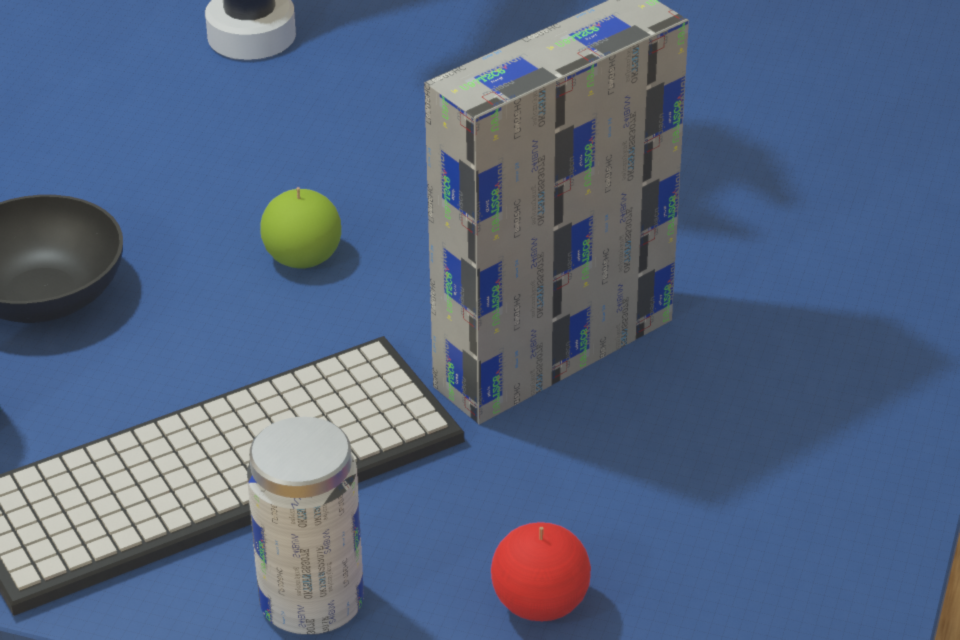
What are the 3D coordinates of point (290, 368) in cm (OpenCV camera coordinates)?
(-14.8, 3.8, 182.1)

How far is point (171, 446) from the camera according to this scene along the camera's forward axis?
5.681 ft

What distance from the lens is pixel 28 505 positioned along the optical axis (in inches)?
66.31

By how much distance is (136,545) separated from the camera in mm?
1651

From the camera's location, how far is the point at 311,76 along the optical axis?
2.139 m

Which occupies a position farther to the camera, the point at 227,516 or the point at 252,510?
the point at 227,516

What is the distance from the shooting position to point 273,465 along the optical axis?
152.3cm

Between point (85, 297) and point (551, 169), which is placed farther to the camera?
point (85, 297)

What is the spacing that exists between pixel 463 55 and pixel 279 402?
0.523 meters

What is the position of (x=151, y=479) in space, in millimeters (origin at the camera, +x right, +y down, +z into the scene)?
(-240, 116, 1703)

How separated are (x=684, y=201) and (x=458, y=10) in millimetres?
364

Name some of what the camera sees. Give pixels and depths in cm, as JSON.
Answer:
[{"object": "jar", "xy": [305, 525], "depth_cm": 153.0}, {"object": "keyboard", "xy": [198, 471], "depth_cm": 170.6}]

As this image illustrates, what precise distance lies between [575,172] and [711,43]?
0.531 meters

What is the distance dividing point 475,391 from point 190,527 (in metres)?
0.240

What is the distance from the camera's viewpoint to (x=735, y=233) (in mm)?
1950

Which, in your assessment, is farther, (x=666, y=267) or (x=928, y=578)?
(x=666, y=267)

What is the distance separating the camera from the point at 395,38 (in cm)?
218.7

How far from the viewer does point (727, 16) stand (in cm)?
221.2
